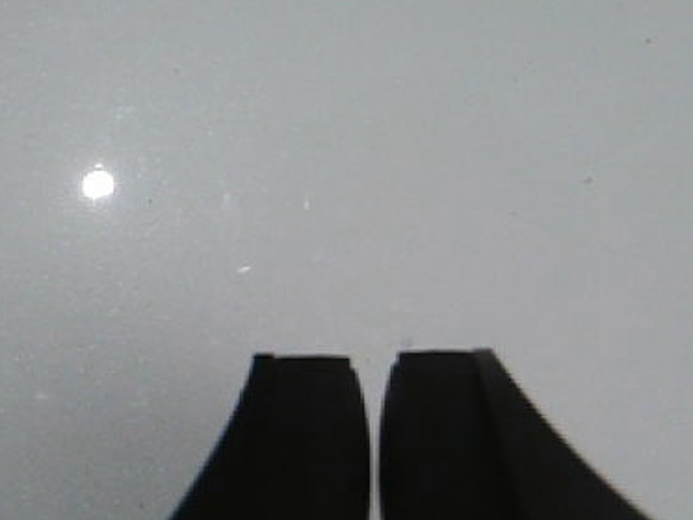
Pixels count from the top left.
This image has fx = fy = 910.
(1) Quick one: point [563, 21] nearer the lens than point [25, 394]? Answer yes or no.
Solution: no
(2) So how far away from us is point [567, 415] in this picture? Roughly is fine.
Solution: 0.32 m
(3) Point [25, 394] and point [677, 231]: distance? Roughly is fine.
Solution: 0.24 m
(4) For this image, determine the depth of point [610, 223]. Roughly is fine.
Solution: 0.35 m
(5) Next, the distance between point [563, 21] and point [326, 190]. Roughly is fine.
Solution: 0.14 m
